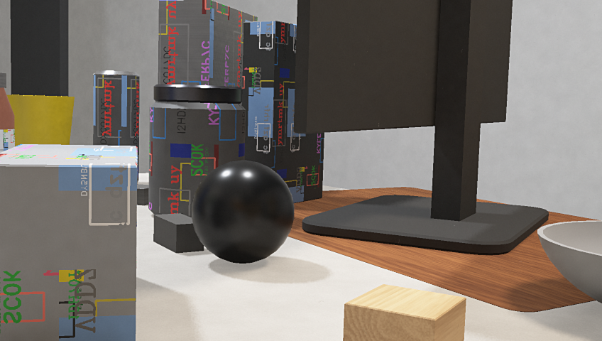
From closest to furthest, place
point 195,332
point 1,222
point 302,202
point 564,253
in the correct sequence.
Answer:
1. point 1,222
2. point 195,332
3. point 564,253
4. point 302,202

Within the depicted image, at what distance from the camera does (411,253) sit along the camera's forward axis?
521 mm

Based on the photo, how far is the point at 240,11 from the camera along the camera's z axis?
0.854 meters

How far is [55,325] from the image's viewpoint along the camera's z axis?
0.302m

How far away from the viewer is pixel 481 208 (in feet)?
2.255

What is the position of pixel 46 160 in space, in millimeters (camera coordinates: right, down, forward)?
(-110, -4, 315)

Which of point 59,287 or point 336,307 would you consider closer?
point 59,287

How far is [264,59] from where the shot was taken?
71.1cm

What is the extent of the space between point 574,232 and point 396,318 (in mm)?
236

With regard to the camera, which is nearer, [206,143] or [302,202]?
[206,143]

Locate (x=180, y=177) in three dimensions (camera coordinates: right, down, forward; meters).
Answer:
(-0.102, 0.006, 0.616)

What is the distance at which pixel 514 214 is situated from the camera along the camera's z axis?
0.653 metres

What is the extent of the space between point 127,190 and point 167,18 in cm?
51.2

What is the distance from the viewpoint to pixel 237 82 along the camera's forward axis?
0.858 m

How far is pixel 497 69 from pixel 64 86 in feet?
7.081

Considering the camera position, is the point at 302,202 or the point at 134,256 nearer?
the point at 134,256

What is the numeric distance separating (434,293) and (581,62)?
2705 mm

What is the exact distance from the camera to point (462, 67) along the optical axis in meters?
0.597

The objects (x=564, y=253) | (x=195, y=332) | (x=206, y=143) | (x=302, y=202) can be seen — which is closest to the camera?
(x=195, y=332)

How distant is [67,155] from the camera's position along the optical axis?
34.4cm

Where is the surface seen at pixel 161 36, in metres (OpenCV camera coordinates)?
(-0.150, -0.144, 0.784)

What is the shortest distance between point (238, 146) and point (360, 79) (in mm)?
199

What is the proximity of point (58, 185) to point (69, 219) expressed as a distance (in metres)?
0.015
